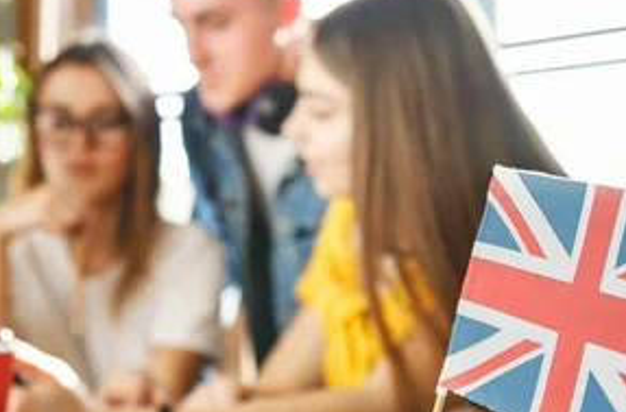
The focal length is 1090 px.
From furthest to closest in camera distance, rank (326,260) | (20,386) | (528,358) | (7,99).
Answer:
(7,99), (326,260), (20,386), (528,358)

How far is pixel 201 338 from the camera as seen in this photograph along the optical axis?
1587 millimetres

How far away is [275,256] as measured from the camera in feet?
5.59

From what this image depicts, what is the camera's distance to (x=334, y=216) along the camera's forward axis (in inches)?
53.8

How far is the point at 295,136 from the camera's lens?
4.33ft

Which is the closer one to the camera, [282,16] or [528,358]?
[528,358]

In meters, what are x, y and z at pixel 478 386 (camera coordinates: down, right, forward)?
(0.08, 0.08, 0.51)

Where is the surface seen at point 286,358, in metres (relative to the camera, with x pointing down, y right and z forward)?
(0.18, -0.03, 1.31)

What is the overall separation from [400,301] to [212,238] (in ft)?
2.11

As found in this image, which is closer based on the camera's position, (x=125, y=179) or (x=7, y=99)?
(x=125, y=179)

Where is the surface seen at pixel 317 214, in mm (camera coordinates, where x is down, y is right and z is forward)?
(13, 6, 1599)

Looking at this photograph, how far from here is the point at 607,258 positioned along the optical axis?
50 centimetres

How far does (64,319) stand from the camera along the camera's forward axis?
1.70 meters

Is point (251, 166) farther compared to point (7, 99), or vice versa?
point (7, 99)

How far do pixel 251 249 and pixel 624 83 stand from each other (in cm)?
77

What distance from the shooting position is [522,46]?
2145mm

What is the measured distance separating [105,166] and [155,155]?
0.26ft

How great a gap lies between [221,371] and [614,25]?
3.18ft

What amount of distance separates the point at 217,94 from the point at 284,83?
0.36 feet

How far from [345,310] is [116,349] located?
1.92ft

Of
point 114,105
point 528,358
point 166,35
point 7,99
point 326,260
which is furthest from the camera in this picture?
point 166,35

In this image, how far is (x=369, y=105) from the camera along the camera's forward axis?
45.5 inches

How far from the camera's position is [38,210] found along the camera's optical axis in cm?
169
